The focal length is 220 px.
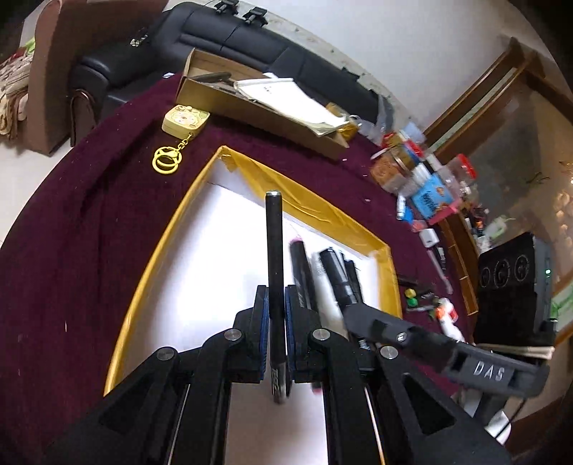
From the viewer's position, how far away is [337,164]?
39.5cm

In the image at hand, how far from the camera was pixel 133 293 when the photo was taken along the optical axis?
118mm

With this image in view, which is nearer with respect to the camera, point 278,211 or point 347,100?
point 278,211

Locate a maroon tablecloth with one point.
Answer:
(72, 233)

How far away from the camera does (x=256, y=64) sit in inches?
39.99

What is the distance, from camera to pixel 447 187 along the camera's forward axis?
433mm

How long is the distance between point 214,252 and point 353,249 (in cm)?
17.0

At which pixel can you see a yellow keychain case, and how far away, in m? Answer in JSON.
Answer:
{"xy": [184, 119], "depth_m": 0.210}

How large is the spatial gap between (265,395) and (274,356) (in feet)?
0.147

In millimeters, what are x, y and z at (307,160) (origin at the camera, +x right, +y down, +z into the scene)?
(50, -118, 334)

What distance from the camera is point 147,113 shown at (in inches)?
7.56

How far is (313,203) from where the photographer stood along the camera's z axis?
0.217 metres

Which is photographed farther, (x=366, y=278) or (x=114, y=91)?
(x=114, y=91)

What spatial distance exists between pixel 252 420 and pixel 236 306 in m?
0.087

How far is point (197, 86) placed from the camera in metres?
0.206

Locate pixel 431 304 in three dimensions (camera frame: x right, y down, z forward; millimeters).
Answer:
(289, 128, 320)

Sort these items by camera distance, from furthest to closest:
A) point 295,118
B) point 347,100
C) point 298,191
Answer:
point 347,100 → point 295,118 → point 298,191

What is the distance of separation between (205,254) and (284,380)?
0.108 meters

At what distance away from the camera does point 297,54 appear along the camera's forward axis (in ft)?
3.322

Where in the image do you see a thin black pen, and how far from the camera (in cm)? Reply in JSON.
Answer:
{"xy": [273, 246], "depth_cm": 10.6}
